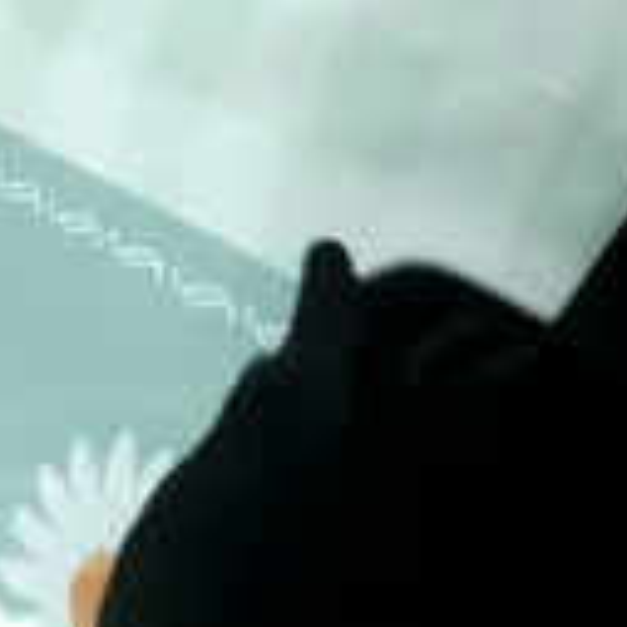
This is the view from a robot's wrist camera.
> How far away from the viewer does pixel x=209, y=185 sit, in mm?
approx. 420 mm
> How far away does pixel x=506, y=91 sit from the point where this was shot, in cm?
approx. 36.3 cm
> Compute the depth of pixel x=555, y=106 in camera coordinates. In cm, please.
approx. 35.3 cm
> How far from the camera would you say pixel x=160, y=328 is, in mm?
approx. 421 mm
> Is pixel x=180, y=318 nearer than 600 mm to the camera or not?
yes
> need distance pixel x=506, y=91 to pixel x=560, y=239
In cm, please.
approx. 5.2 cm
